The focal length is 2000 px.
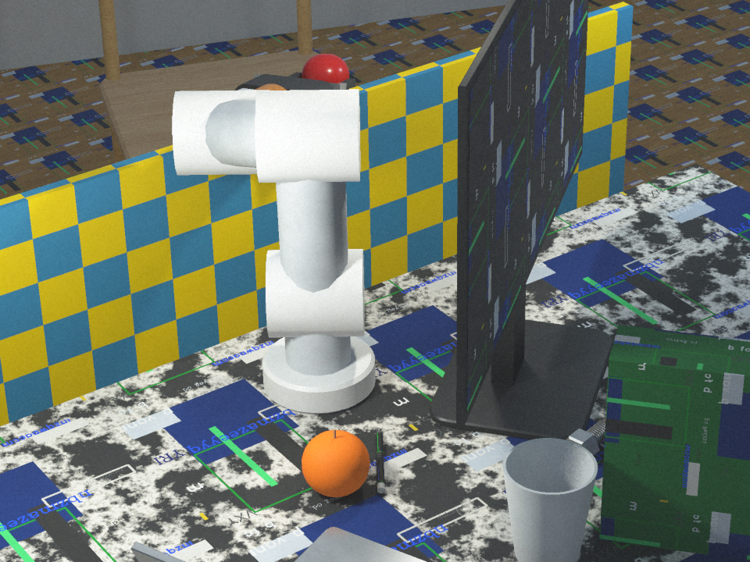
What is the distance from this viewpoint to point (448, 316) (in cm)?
232.9

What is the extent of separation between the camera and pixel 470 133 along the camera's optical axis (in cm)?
175.6

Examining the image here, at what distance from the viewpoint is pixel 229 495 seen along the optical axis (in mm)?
2044

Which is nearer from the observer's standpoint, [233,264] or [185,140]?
[185,140]

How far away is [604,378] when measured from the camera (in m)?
2.214

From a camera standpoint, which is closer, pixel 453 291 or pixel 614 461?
pixel 614 461

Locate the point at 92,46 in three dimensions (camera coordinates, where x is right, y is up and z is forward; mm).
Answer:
(-705, 586, 4979)

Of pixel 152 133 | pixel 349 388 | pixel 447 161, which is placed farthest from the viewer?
pixel 152 133

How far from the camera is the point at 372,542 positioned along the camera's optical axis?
6.416ft

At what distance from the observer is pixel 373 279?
8.537ft

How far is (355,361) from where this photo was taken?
2189 millimetres

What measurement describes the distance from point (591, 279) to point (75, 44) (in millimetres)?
2822

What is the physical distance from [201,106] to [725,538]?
732 mm

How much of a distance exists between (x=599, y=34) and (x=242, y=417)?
2.671 feet

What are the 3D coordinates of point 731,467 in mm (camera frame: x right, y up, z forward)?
(337, -177, 1888)

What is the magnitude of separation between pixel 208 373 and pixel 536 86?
506mm

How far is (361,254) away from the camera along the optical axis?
2.129 m

